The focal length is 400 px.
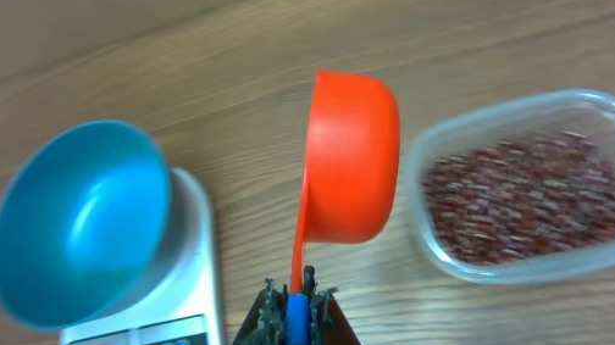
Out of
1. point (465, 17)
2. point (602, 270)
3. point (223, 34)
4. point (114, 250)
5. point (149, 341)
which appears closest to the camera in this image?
point (602, 270)

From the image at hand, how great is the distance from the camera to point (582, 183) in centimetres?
28.0

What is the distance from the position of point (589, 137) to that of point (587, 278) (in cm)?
10.6

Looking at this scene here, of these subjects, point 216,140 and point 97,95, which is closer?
point 216,140

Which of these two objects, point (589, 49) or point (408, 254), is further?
point (589, 49)

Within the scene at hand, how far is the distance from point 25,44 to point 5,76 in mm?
81

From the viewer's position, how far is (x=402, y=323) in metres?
0.316

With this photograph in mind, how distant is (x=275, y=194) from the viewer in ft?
1.271

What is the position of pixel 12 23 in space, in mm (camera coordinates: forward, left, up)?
(494, 373, 188)

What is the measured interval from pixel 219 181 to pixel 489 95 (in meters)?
0.277

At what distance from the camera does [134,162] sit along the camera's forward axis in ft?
1.233

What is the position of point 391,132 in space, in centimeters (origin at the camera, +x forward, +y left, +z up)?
(11.9, -2.5, 1.2)

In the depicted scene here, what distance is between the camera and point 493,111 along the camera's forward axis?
28.6 cm

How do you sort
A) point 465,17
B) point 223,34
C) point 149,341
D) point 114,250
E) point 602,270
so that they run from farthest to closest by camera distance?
point 223,34
point 465,17
point 114,250
point 149,341
point 602,270

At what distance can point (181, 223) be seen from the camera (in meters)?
0.323

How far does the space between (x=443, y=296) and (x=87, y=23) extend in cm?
52.7

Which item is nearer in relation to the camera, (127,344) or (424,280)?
(424,280)

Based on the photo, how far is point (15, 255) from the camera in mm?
333

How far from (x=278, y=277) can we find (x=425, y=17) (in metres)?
0.307

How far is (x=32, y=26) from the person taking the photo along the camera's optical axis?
49.9cm

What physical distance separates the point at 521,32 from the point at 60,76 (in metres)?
0.573

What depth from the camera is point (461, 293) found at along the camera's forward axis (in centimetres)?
31.3

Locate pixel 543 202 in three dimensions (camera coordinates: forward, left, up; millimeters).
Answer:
(279, -167, -22)
